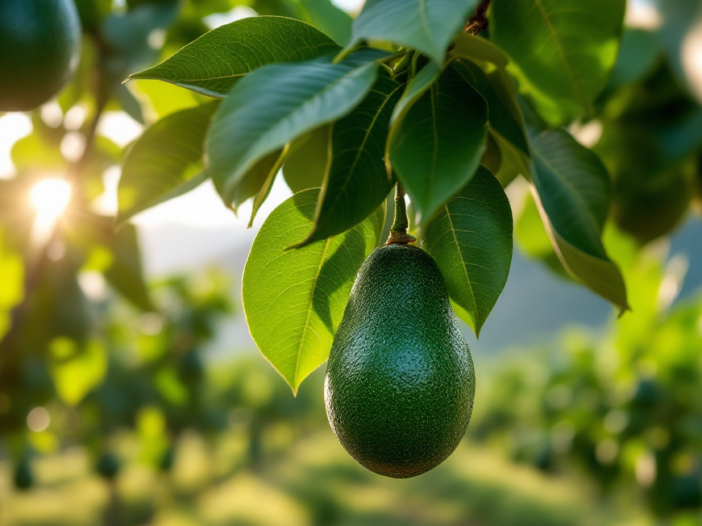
> How long is the green avocado fruit at column 399, row 367? Roughly is fine.
~12 cm.
> Would the green avocado fruit at column 399, row 367 go between two walls 10 cm apart? (Y/N)
Y.
> How far from the camera would you say the green leaf at column 240, row 52 is? Roughly is fine.
~50 cm.
> camera to the green avocado fruit at column 399, row 367 distance pls
Roughly is fine.
~51 cm.
